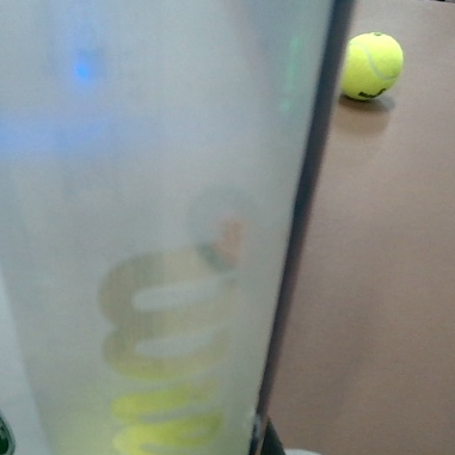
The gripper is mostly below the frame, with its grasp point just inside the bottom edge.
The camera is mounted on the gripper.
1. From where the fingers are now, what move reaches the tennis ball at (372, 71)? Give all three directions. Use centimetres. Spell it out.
right by twenty-two centimetres, up by twenty-three centimetres, forward by thirty-two centimetres
